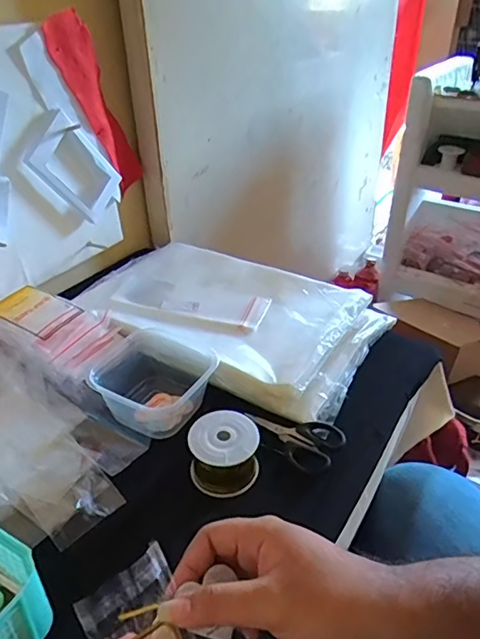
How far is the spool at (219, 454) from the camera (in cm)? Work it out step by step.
Opposite edges: (223, 410), (223, 498)
Physical size ≈ 8.6 cm
Apparent size = 498 − 410 = 88 px
Focal length ≈ 510 px
Depth = focal length × physical size ÷ apparent size = 510 × 8.6 ÷ 88 = 49.8 cm
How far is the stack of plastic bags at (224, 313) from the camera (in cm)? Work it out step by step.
Opposite edges: (76, 296), (335, 419)
Physical size ≈ 39.5 cm
Apparent size = √((335 − 76)² + (419 − 296)²) = 287 px
Depth = focal length × physical size ÷ apparent size = 510 × 39.5 ÷ 287 = 70.2 cm
